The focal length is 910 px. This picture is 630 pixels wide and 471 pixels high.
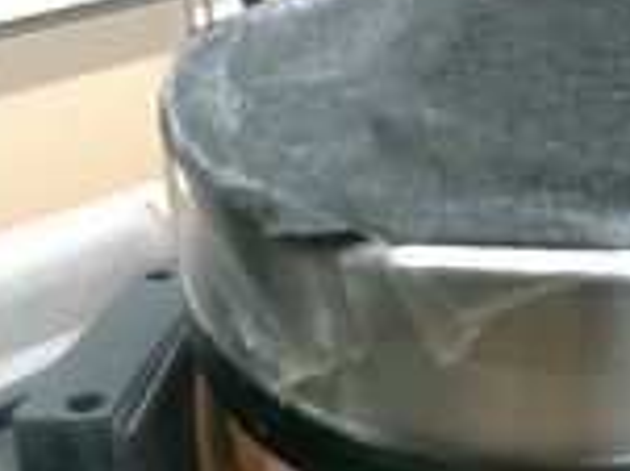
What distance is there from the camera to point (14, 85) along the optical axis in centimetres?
149.2

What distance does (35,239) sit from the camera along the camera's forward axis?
1.56 meters

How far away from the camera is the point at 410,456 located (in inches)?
2.27

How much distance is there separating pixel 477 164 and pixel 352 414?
0.72 inches

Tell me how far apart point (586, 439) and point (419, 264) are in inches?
0.62

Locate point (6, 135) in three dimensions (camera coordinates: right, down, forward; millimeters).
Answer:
(-483, -159, 1511)

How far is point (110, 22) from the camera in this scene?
1.53 m

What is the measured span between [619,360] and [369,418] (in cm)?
1.6

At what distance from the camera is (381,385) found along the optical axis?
56 millimetres

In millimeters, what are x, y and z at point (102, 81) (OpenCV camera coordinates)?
(-346, -256, 1561)

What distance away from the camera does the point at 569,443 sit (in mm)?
55

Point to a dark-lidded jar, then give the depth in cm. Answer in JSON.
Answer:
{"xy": [527, 348], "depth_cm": 5.2}

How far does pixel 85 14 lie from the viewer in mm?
1504

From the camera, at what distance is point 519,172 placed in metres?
0.06
